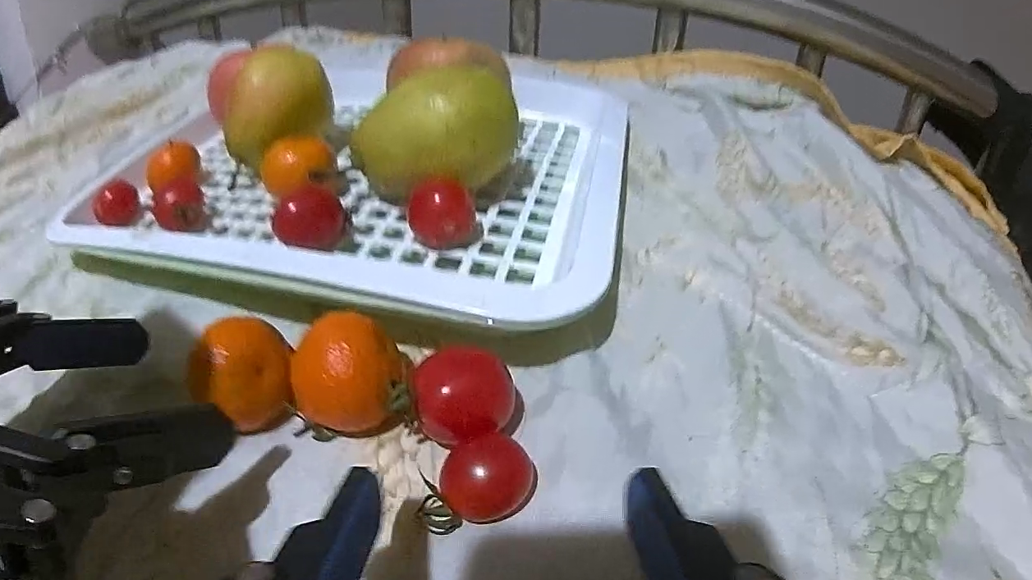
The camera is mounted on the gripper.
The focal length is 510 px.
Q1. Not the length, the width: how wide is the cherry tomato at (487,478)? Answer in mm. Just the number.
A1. 27

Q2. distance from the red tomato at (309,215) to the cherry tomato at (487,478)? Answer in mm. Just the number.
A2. 136

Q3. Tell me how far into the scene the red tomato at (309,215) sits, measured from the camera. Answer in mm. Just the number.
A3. 199

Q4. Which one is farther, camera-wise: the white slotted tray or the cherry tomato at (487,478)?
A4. white slotted tray

